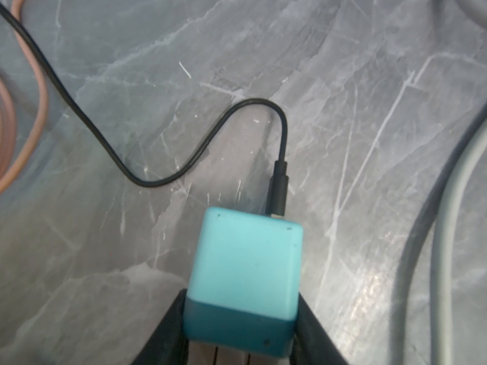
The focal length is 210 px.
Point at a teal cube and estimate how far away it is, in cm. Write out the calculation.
Location: (241, 305)
Edges: (192, 272), (298, 291)
Size in pixels = √((298 - 192)² + (291 - 272)²) = 108 px
Actual size ≈ 3.9 cm
Distance = focal length · actual size / size in pixels = 210 · 3.9 / 108 = 7.6 cm
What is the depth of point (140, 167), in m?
0.111
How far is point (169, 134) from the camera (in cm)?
11.4
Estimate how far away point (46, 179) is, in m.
0.111
